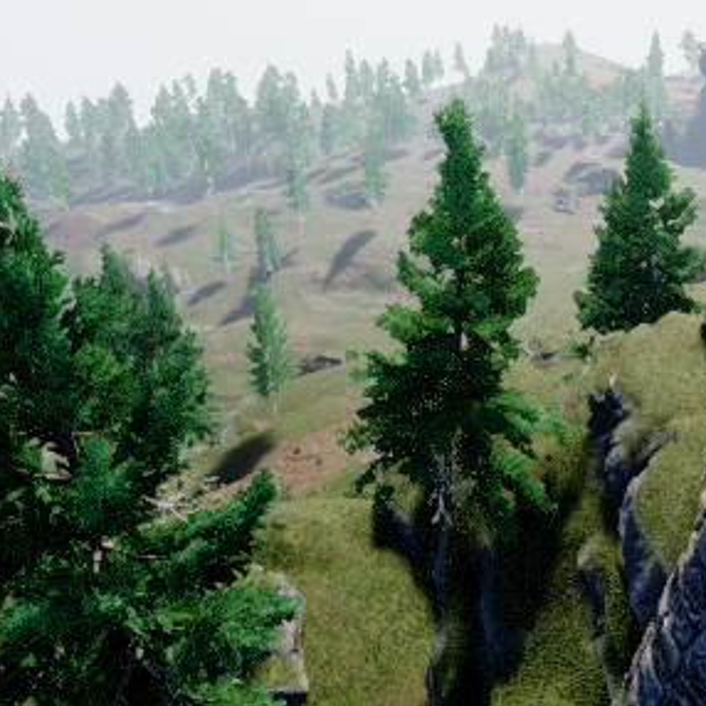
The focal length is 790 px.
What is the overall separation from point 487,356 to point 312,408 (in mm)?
42268

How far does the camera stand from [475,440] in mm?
16991

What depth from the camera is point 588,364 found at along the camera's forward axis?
2231 centimetres

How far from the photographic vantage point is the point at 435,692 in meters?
16.7

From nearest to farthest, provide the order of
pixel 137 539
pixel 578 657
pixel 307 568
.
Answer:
pixel 137 539 → pixel 578 657 → pixel 307 568

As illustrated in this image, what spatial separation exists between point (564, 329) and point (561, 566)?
2094 inches

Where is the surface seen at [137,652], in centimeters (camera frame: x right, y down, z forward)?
(-274, 369, 1132)

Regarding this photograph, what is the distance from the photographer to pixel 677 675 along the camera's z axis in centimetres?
1105

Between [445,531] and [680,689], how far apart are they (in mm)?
8022

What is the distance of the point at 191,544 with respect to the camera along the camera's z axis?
8909 millimetres

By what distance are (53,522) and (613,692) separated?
9654 mm

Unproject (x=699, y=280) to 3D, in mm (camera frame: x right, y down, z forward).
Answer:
(32802, -7225, 73042)

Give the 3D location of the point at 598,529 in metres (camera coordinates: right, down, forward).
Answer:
(4.97, 3.34, 16.63)

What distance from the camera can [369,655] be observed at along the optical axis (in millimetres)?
20021

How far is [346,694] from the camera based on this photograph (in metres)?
18.4

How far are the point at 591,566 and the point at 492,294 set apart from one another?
5.49m

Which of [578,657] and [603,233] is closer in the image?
[578,657]

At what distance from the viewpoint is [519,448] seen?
18294 mm

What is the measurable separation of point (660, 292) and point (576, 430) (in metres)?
17.4

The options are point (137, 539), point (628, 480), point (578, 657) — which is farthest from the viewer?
point (628, 480)

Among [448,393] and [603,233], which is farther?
[603,233]

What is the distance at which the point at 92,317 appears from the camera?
29.7 feet

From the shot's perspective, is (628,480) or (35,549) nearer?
(35,549)
